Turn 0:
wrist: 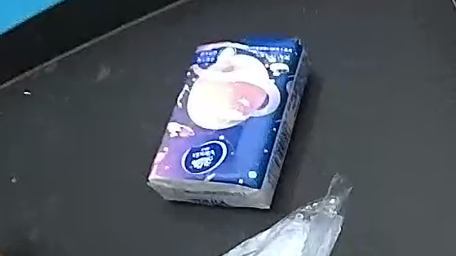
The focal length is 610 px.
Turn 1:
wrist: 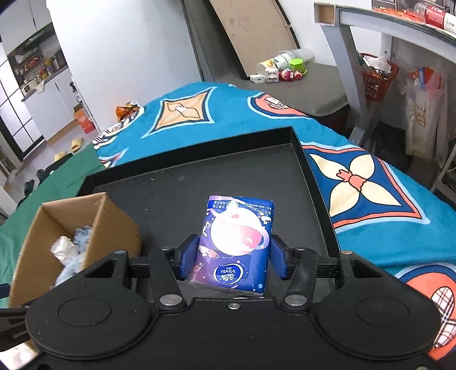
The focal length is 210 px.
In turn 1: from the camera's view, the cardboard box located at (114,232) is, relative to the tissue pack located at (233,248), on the left.
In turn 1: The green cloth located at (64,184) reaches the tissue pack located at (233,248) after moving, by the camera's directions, 0.43 meters to the right, 0.04 meters down and 0.29 meters back.
